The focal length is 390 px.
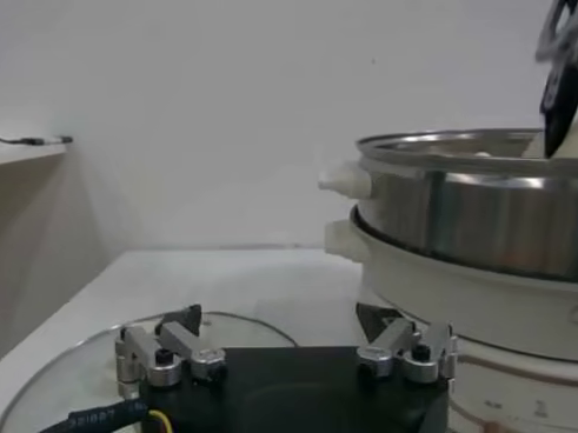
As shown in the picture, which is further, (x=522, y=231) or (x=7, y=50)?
(x=7, y=50)

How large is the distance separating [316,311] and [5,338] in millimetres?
725

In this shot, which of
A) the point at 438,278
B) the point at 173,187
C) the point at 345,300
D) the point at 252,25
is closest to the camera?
the point at 438,278

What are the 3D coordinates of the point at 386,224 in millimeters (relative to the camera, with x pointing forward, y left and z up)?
(319, -78, -6)

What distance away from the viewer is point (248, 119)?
26.51 inches

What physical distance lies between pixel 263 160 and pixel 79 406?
47.1 centimetres

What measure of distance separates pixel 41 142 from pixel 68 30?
7.90 inches

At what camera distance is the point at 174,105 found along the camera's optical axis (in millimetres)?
668

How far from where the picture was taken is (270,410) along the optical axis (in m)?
0.130

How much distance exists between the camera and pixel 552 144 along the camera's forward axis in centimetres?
26.7

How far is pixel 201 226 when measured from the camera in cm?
72.5

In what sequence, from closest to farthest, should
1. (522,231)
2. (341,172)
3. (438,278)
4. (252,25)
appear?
(522,231), (438,278), (341,172), (252,25)

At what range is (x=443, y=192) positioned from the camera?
265mm

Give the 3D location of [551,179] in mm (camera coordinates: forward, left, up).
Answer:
(230, -149, 21)

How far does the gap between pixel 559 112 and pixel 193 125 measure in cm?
54.8

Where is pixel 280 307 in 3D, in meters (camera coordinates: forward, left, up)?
(0.515, 0.012, -0.121)

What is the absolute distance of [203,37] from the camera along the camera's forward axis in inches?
25.18

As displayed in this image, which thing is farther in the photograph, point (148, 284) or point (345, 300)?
point (148, 284)

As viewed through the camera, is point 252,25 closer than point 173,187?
Yes

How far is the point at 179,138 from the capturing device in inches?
26.89

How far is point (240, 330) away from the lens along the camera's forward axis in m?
0.452

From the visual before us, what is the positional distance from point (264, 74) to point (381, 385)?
1.953ft

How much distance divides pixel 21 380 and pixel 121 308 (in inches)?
6.08
